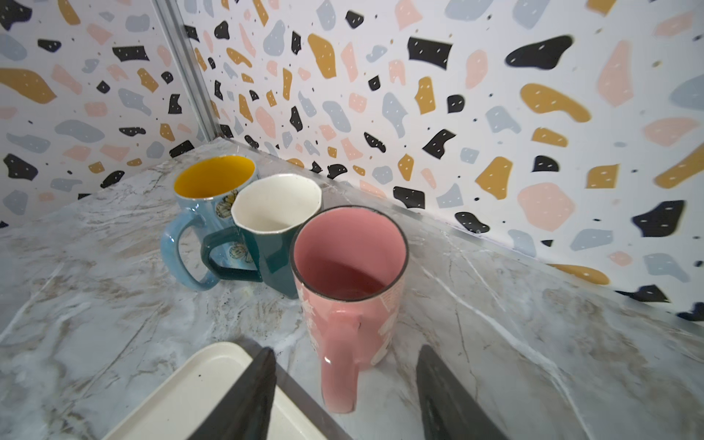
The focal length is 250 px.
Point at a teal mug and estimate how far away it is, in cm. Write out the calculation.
Location: (275, 205)
Edge pixels: (247, 279), (275, 175)
Apparent size = √((275 − 247)² + (279 − 175)²) = 108 px
Physical size ≈ 10.6 cm
Depth = focal length × physical size ÷ apparent size = 250 × 10.6 ÷ 108 = 24.5 cm
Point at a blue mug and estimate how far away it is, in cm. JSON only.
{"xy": [209, 185], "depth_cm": 29.8}
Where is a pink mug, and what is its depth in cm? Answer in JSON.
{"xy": [350, 245], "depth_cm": 22.0}
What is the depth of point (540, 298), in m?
0.28
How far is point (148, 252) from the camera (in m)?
0.34
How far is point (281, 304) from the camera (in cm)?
28.1
